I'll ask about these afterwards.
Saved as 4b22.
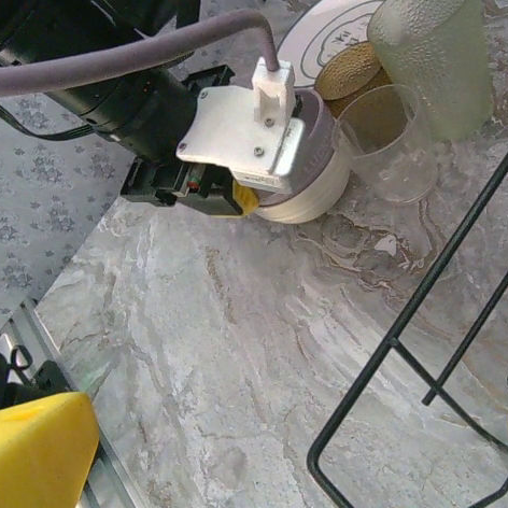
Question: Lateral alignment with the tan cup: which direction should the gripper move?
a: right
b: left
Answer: a

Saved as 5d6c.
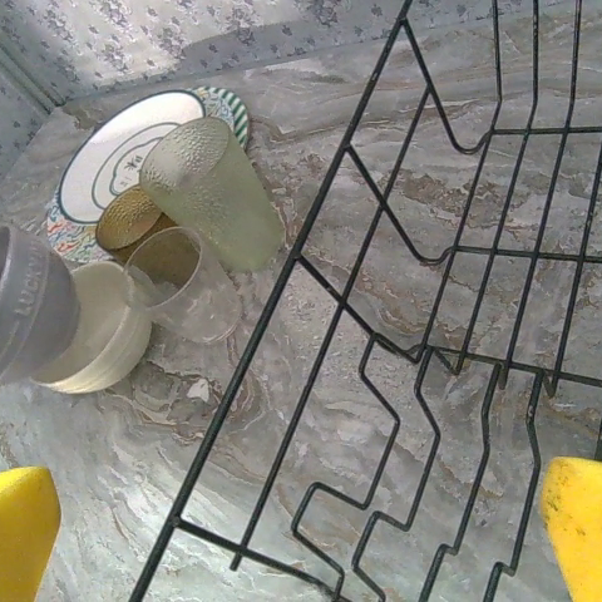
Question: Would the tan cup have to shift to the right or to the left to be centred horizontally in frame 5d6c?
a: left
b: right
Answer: b

